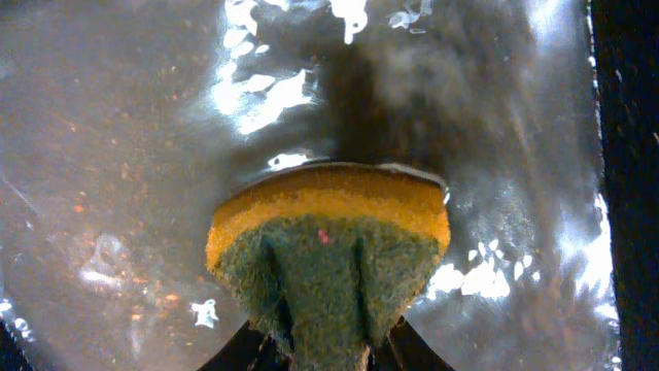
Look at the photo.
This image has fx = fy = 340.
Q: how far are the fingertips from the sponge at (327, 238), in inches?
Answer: 1.5
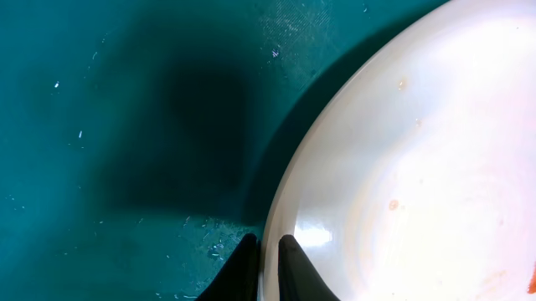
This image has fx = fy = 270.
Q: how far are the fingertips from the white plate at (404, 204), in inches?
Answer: 2.2
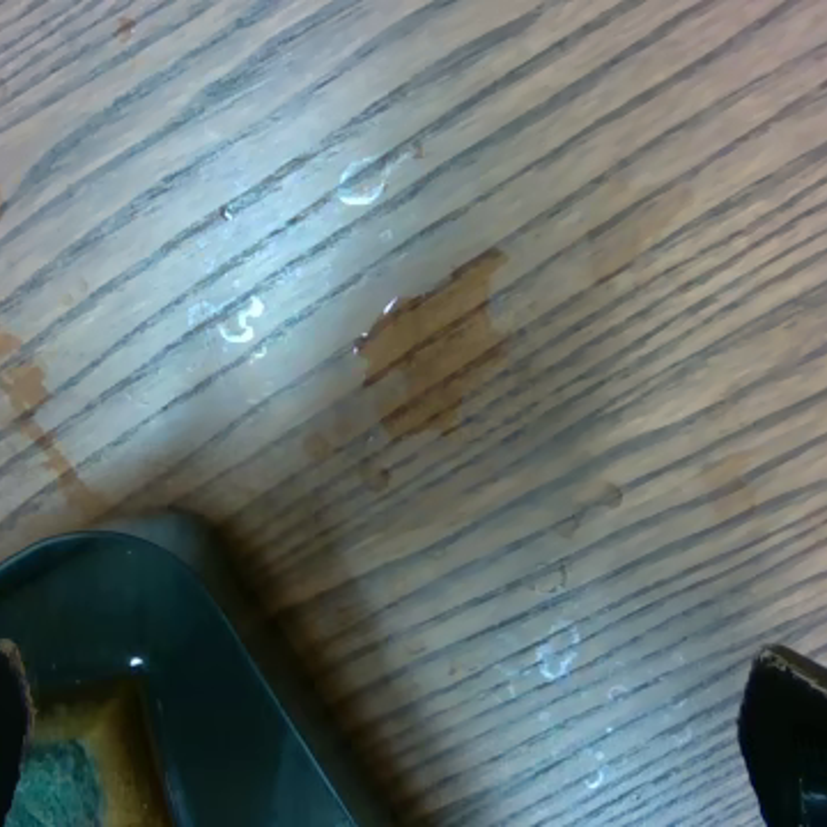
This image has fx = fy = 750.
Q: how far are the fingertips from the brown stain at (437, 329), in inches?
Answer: 3.7
